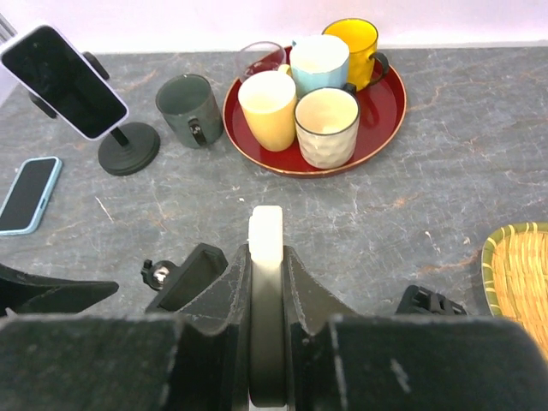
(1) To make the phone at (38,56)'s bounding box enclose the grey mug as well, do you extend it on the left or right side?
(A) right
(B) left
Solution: (A)
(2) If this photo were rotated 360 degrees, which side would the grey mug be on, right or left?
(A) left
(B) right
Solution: (A)
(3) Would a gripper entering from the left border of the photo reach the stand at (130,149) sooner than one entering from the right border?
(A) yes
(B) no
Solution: (A)
